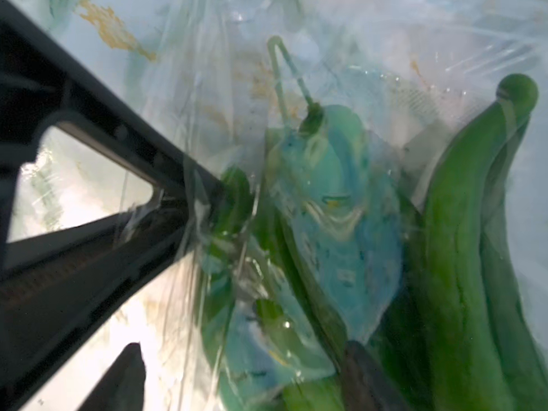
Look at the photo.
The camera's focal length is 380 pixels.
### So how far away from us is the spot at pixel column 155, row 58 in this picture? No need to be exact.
Estimated at 14 centimetres.

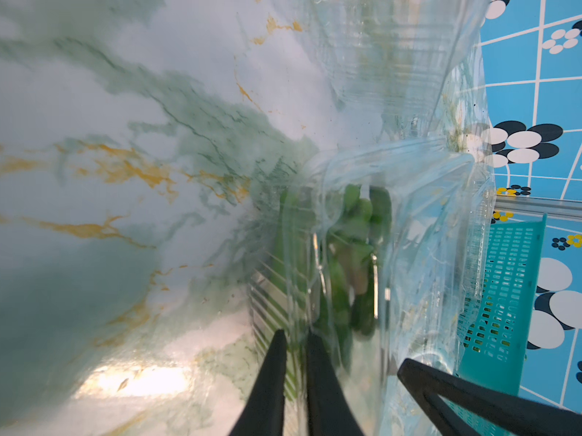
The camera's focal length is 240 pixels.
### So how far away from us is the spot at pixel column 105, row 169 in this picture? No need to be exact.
Estimated at 8 centimetres.

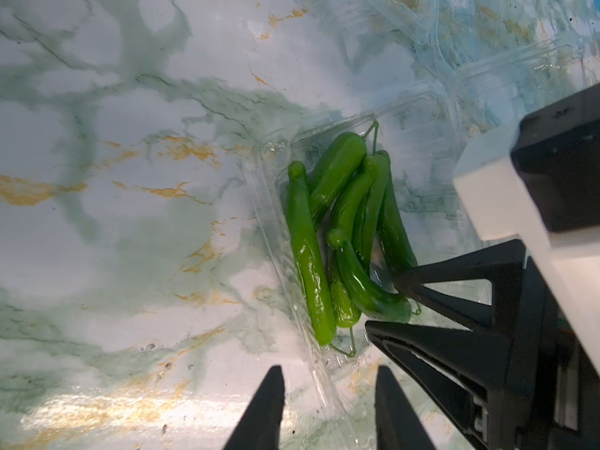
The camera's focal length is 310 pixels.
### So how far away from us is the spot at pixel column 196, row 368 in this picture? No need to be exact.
Estimated at 17 centimetres.

